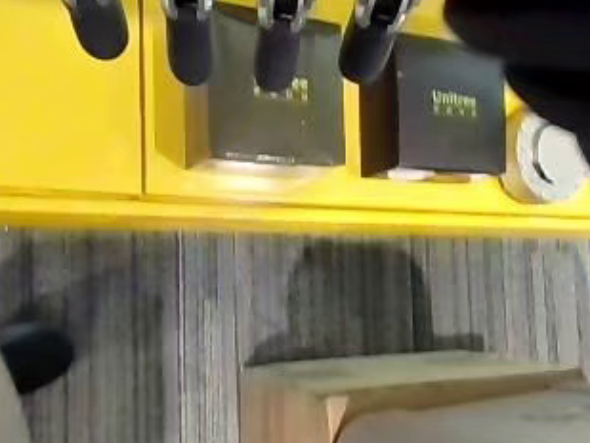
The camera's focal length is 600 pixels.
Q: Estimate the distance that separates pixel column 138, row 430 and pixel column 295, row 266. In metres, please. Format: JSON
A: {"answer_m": 0.239}
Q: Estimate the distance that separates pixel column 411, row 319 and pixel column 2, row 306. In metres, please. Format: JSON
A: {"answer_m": 0.451}
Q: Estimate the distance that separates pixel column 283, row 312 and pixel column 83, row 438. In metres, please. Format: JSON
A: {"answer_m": 0.243}
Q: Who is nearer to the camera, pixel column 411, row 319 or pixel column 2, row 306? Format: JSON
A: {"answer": "pixel column 2, row 306"}
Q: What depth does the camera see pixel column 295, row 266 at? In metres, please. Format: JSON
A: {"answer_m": 0.643}
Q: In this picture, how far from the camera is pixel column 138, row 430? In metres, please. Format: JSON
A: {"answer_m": 0.551}
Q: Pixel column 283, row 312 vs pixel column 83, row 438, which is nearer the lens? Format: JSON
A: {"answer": "pixel column 83, row 438"}
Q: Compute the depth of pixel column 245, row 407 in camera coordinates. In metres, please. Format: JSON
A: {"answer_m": 0.595}
